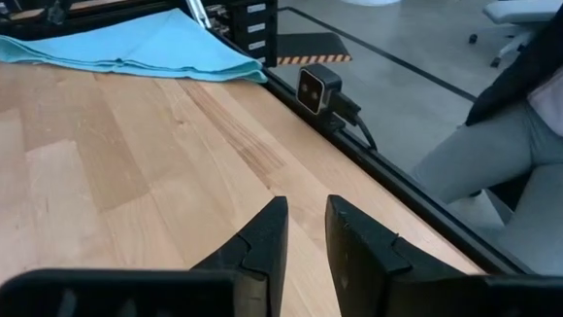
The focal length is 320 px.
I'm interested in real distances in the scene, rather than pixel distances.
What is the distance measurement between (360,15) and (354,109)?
3.016 m

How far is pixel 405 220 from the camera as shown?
10.72 inches

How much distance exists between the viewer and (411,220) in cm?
27.2

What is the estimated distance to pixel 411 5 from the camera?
3172 millimetres

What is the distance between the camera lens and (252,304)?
46 mm

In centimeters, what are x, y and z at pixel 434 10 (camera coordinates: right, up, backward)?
(150.2, 145.6, -307.4)

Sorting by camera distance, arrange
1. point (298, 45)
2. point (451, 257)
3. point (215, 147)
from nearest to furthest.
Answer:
point (451, 257) < point (215, 147) < point (298, 45)

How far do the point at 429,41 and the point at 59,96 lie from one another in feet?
8.965

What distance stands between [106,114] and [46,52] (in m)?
0.198

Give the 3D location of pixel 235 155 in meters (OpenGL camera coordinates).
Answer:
(-0.048, 0.004, -0.330)

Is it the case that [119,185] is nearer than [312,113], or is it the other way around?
[119,185]

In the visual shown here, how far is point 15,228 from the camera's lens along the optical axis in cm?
26.1

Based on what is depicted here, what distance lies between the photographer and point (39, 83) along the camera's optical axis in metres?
0.431

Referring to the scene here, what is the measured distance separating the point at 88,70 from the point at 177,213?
1.039 feet

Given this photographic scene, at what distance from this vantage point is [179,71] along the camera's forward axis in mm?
447

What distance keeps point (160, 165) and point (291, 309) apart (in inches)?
7.50

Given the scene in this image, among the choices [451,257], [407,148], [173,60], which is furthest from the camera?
[407,148]

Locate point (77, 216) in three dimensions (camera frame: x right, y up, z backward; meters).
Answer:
(-0.178, -0.050, -0.271)

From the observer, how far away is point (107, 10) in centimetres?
58.1

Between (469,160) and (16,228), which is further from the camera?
(469,160)

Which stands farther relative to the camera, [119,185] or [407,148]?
[407,148]

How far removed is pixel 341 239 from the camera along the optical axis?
0.277 feet

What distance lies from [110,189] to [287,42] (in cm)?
239.7
